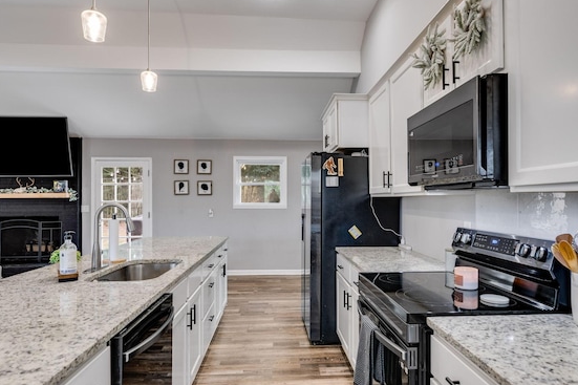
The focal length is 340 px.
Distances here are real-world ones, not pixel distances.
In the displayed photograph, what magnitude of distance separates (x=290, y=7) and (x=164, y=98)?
217 centimetres

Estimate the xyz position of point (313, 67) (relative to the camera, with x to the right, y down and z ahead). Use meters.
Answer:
(0.26, -1.33, 3.62)

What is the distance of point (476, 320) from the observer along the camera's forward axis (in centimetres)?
119

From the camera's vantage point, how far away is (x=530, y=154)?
1124 mm

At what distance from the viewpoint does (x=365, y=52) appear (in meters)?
3.42

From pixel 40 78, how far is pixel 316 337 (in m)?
4.30

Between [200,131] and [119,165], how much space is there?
4.89 feet

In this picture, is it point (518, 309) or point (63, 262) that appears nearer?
point (518, 309)

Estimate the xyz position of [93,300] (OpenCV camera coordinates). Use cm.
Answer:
(-80, 44, 142)

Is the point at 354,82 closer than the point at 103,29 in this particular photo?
No

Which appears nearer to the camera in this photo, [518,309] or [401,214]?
[518,309]

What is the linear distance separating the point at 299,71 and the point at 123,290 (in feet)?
9.27

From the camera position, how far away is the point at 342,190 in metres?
2.95

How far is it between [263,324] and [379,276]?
6.47 feet

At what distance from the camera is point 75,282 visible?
5.59ft

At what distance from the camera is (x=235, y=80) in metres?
4.06

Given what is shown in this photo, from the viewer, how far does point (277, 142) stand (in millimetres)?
5607

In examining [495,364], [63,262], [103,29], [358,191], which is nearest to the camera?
[495,364]

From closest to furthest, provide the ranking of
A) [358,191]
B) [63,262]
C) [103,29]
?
[63,262] < [103,29] < [358,191]

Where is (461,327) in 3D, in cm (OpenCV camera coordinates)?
(57, 45, 113)

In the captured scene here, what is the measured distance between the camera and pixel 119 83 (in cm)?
420

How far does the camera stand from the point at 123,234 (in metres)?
5.72

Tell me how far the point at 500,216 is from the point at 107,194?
5.62 metres
